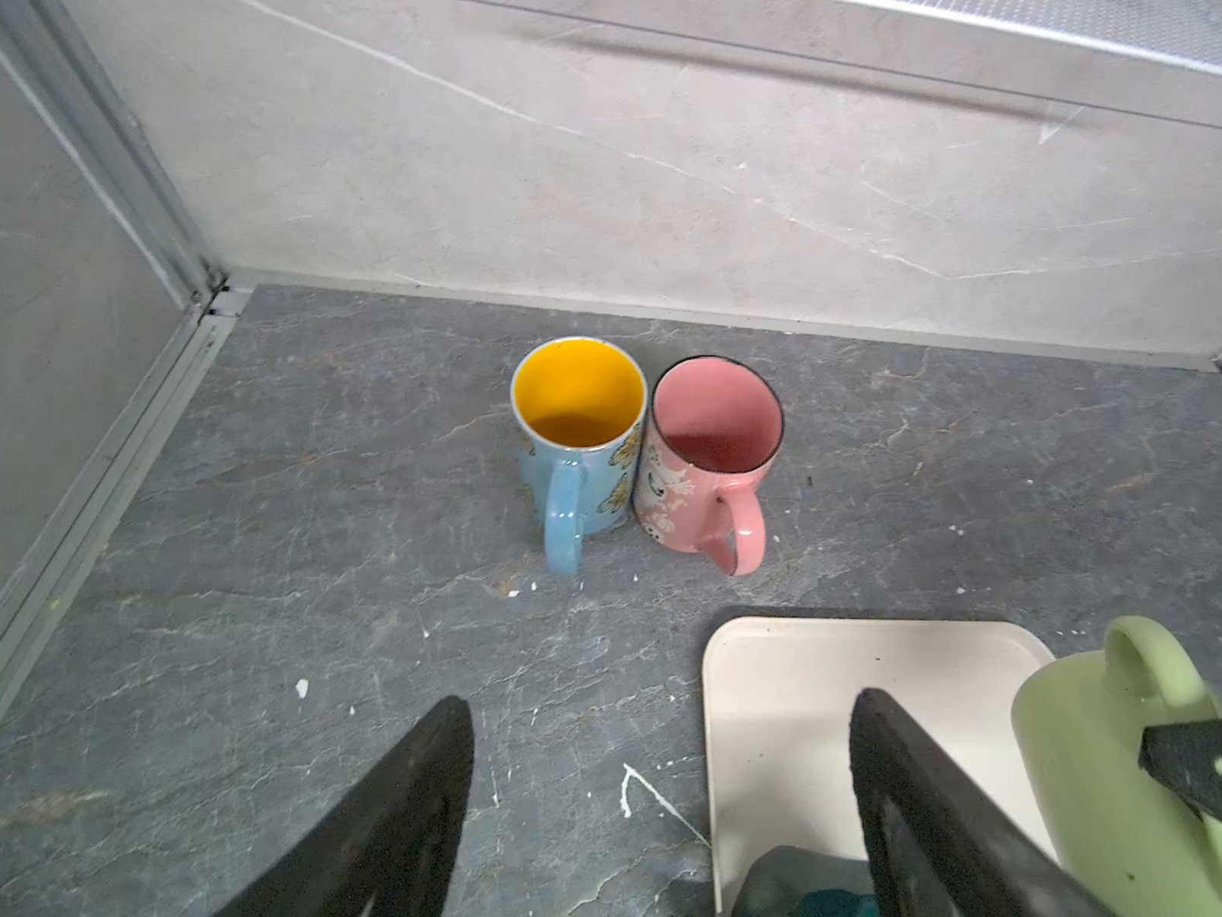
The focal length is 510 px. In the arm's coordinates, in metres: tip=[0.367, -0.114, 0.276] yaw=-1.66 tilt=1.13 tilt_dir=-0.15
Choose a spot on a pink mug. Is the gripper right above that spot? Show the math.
Pink mug: at (677, 504)
Spot straight below the gripper: (598, 822)
Gap right in the image ≈ 0.036 m
Gap up in the image ≈ 0.155 m
Image right, in the arm's axes = (cos(yaw), sin(yaw)) = (cos(-1.66), sin(-1.66)) = (-0.089, -0.996)
Image up, in the arm's axes = (-sin(yaw), cos(yaw)) = (0.996, -0.089)
Move = gap right × image right + gap up × image up = 0.036 × (-0.089, -0.996) + 0.155 × (0.996, -0.089) = (0.151, -0.050) m
Target = tip + move = (0.367, -0.114) + (0.151, -0.050) = (0.518, -0.164) m
Length of the move = √(0.151² + (-0.050)²) = 0.159 m
Lined up (within 0.02 m)? 0.159 ≥ 0.02, so no
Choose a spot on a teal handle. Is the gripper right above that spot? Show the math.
Teal handle: at (565, 488)
Spot straight below the gripper: (598, 822)
Gap right in the image ≈ -0.034 m
Gap up in the image ≈ 0.142 m
Image right, in the arm's axes = (cos(yaw), sin(yaw)) = (cos(-1.66), sin(-1.66)) = (-0.089, -0.996)
Image up, in the arm's axes = (-sin(yaw), cos(yaw)) = (0.996, -0.089)
Move = gap right × image right + gap up × image up = -0.034 × (-0.089, -0.996) + 0.142 × (0.996, -0.089) = (0.144, 0.021) m
Target = tip + move = (0.367, -0.114) + (0.144, 0.021) = (0.511, -0.093) m
Length of the move = √(0.144² + 0.021²) = 0.146 m
Lined up (within 0.02 m)? 0.146 ≥ 0.02, so no
